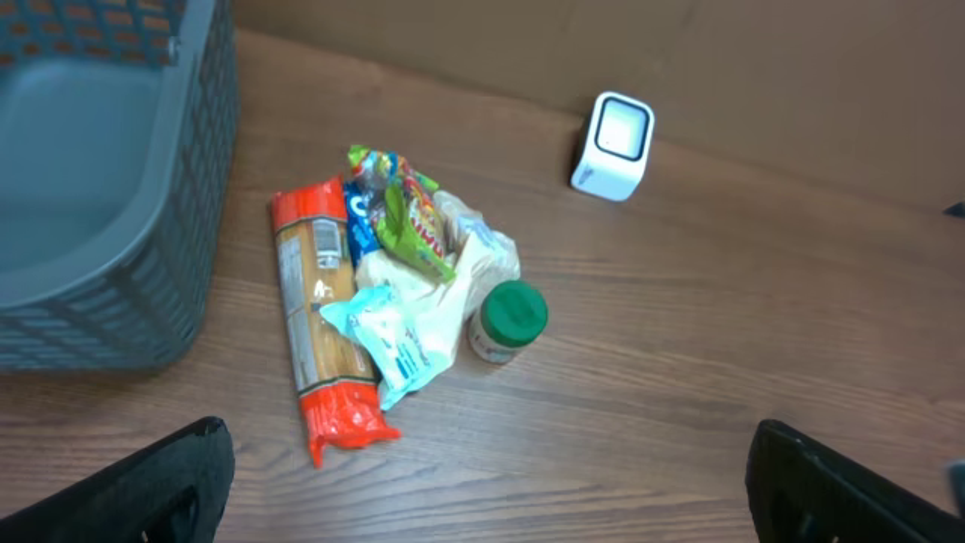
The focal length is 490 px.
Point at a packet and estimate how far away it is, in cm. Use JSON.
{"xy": [333, 364], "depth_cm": 46.0}
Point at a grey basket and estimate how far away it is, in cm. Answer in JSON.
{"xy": [118, 80], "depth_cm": 56.2}
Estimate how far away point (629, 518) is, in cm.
51.8
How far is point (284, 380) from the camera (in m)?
0.49
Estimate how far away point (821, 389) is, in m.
0.66
